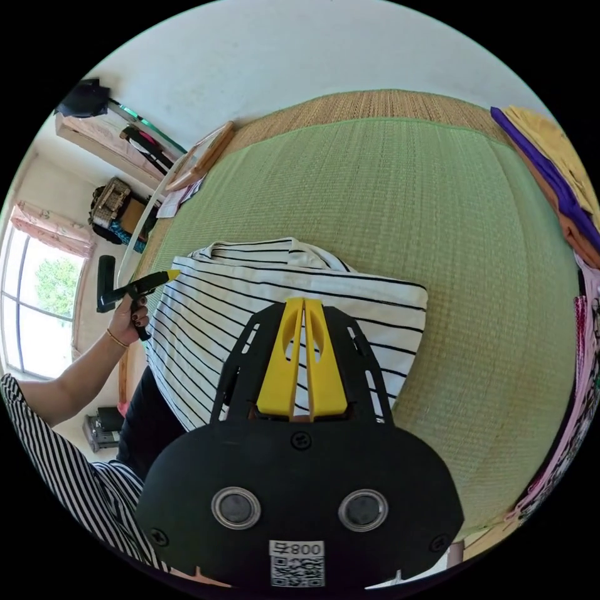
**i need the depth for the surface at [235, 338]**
approximately 10.3 inches

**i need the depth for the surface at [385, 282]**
approximately 7.0 inches

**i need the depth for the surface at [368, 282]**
approximately 7.4 inches

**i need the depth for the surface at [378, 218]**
approximately 8.5 inches

